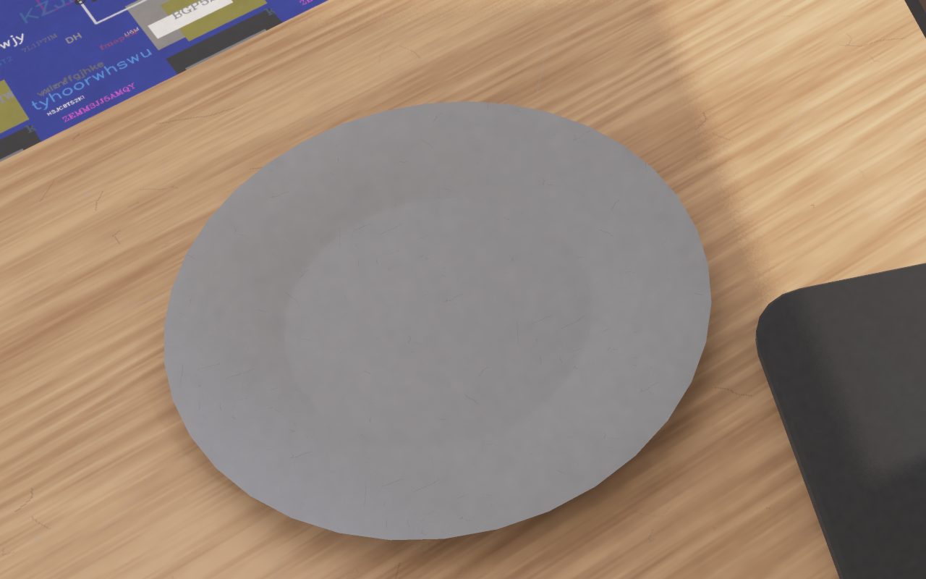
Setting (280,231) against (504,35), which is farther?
(504,35)

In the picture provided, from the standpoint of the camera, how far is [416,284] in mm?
645

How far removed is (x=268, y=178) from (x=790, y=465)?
0.911 feet

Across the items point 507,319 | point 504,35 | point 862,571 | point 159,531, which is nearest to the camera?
point 862,571

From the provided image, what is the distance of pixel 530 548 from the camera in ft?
1.839

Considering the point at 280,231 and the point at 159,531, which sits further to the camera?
the point at 280,231

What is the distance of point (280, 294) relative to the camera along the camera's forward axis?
649 millimetres

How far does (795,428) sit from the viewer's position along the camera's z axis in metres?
0.569

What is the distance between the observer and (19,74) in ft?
5.670

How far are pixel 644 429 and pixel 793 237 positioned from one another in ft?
0.433

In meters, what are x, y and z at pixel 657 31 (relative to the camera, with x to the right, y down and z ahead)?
(0.100, -0.133, 0.736)

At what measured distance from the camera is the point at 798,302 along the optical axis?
607mm

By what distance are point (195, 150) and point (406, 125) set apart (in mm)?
112

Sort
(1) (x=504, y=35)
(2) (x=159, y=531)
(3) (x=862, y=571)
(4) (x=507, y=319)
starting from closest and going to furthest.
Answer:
(3) (x=862, y=571)
(2) (x=159, y=531)
(4) (x=507, y=319)
(1) (x=504, y=35)

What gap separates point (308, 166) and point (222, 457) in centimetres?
16.4

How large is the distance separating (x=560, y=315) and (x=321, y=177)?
14.0cm

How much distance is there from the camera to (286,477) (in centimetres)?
57.7

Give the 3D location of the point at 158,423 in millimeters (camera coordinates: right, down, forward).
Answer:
(-132, 58, 619)

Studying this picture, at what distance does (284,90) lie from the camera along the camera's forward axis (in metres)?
0.741

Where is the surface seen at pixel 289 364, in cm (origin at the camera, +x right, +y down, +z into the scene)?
(-7.6, 3.3, 62.6)

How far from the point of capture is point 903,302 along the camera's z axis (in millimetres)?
600

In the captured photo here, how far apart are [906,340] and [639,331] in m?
0.109
